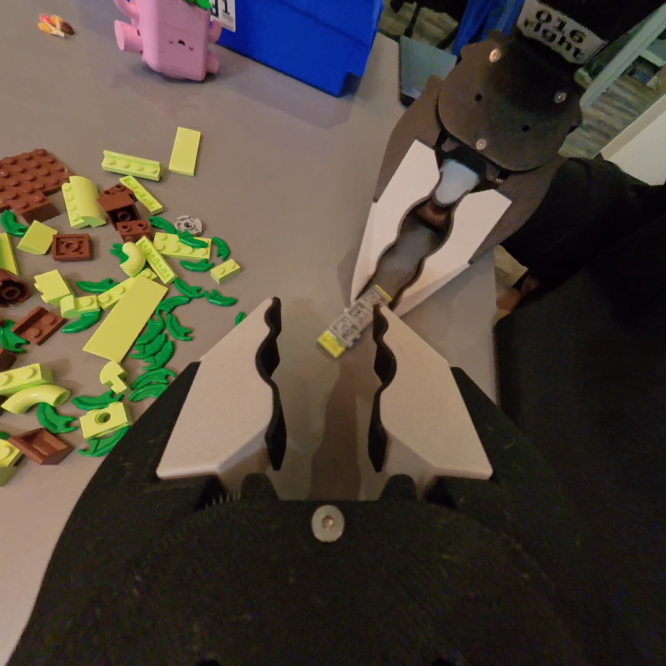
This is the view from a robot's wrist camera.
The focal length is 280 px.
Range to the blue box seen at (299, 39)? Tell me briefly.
The blue box seen at (299, 39) is at a depth of 26.8 cm.

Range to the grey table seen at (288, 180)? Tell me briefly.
The grey table seen at (288, 180) is at a depth of 23.3 cm.

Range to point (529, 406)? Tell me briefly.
Point (529, 406) is at a depth of 18.2 cm.

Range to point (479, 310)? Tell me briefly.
Point (479, 310) is at a depth of 23.2 cm.

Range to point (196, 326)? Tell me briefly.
Point (196, 326) is at a depth of 16.1 cm.

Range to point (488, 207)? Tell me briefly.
Point (488, 207) is at a depth of 16.3 cm.

